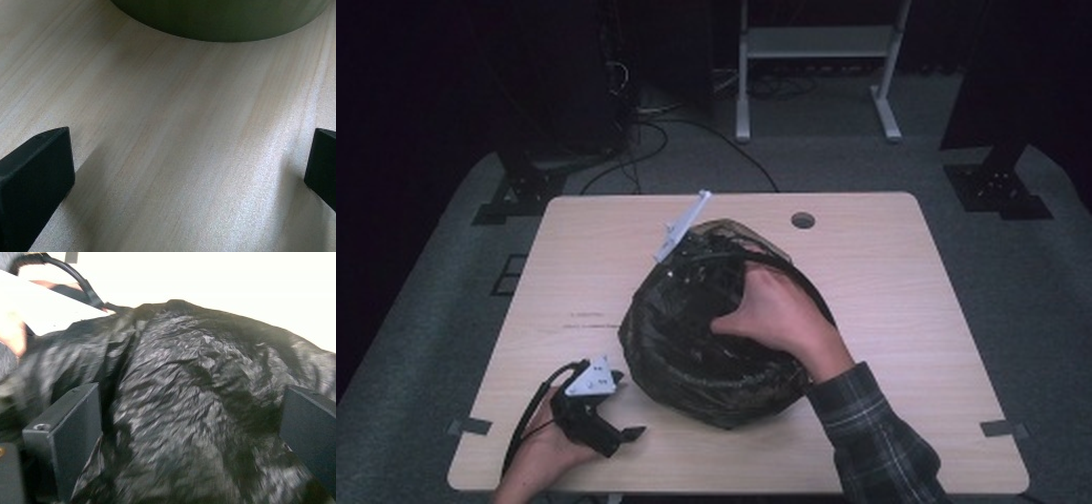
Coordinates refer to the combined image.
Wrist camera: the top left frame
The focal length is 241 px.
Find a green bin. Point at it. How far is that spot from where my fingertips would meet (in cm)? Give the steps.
Where the fingertips would meet: at (188, 135), depth ≈ 11.4 cm
Green bin: at (220, 12), depth ≈ 11.3 cm
Forward = object depth − fingertip depth = 11.3 − 11.4 = -0.1 cm
Right of the fingertips ≈ 1.5 cm
Down from the fingertips ≈ -5.8 cm
Straight-line distance = √(forward² + right² + down²) = √((-0.1)² + 1.5² + (-5.8)²) = 6.0 cm
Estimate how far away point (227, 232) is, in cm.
9.1
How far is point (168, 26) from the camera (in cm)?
13.0
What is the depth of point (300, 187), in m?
0.098
